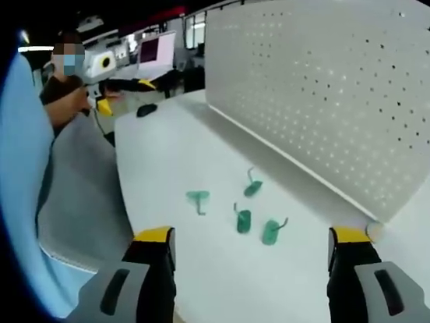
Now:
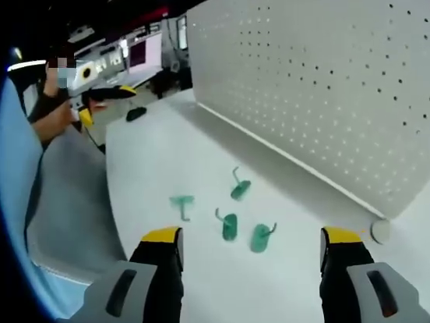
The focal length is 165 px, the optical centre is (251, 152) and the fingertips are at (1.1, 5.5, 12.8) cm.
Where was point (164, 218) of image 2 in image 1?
[179, 211]
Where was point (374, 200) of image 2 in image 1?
[369, 205]
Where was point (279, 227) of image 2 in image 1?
[289, 222]
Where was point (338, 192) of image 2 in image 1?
[338, 196]
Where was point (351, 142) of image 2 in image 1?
[352, 152]
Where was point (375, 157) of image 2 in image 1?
[372, 167]
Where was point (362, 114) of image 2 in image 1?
[363, 128]
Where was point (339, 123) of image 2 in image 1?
[341, 134]
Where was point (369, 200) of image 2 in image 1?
[365, 205]
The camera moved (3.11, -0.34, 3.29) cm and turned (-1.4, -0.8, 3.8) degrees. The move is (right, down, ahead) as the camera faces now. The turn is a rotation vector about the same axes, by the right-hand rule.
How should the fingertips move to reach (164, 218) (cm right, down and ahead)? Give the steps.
Same point in image 1: (179, 211)
Lens distortion: too large to triangulate
Depth ≈ 24.2 cm
Right of the camera ≈ -15.0 cm
Down from the camera ≈ 11.4 cm
From the fingertips = (right, down, depth) - fingertips = (-15.0, 11.4, 24.2) - (1.1, 5.5, 12.8) = (-16.1, 5.9, 11.4) cm
Is that point where the fingertips would close? no
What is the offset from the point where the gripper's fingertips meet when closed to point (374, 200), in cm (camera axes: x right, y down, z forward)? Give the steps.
Same point in image 1: (369, 205)
Lens distortion: too large to triangulate
Depth ≈ 23.4 cm
Right of the camera ≈ 22.9 cm
Down from the camera ≈ 9.0 cm
From the fingertips = (right, down, depth) - fingertips = (22.9, 9.0, 23.4) - (1.1, 5.5, 12.8) = (21.8, 3.5, 10.6) cm
Is that point where the fingertips would close? no
